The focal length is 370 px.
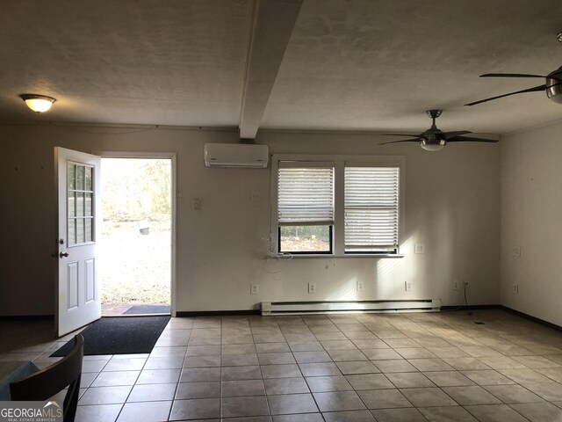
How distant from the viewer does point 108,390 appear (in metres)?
2.86

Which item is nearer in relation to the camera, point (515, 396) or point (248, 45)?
point (248, 45)

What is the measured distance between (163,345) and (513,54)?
390 cm

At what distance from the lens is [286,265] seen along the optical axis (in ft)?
16.5

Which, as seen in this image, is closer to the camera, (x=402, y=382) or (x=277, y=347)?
(x=402, y=382)

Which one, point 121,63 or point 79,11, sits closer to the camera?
point 79,11

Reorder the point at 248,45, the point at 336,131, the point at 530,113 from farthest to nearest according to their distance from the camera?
1. the point at 336,131
2. the point at 530,113
3. the point at 248,45

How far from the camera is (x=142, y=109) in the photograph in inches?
157

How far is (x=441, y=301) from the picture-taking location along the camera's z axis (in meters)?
5.26

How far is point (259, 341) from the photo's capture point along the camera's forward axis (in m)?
3.96

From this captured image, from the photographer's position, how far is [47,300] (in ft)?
15.3

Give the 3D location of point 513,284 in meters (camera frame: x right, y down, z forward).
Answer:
(3.18, 1.01, 5.12)

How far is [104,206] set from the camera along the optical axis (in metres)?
7.71

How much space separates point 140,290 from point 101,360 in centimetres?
317

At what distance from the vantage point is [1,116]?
434 centimetres

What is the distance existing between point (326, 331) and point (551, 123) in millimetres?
3646

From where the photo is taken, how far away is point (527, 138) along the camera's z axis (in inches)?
192

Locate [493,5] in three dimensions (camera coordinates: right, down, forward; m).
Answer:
(1.08, -1.04, 1.89)

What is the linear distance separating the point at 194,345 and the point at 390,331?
2203 millimetres

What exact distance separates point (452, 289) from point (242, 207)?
10.4ft

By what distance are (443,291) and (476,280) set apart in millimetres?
516

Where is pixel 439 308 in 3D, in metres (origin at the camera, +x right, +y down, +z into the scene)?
(2.22, 1.36, 5.24)

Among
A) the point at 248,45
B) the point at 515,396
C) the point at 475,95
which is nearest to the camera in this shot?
the point at 248,45
